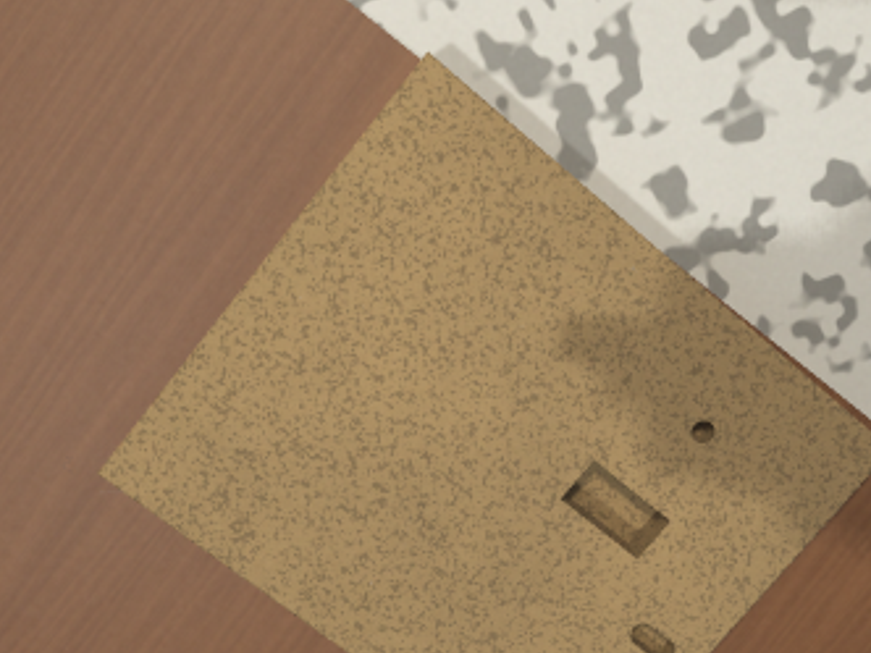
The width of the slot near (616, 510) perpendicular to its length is 1.0 centimetres.
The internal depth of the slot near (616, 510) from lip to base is 1.0 centimetres.
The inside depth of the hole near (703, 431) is 0.6 centimetres.
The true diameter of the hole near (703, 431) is 0.5 centimetres.
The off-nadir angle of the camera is 8°.
